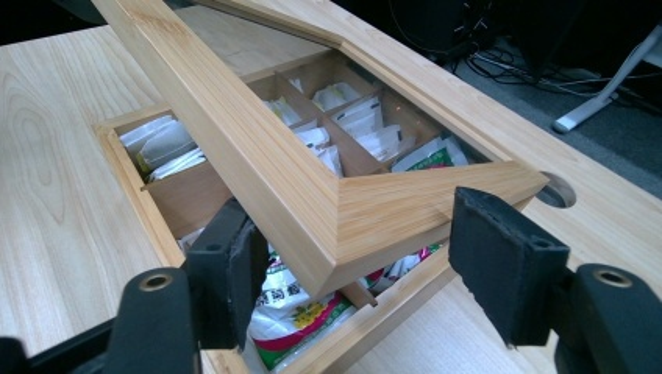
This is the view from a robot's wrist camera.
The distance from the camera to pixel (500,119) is 0.417 m.
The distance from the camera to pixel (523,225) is 0.075 m.
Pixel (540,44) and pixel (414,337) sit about 1.723 m from each other.
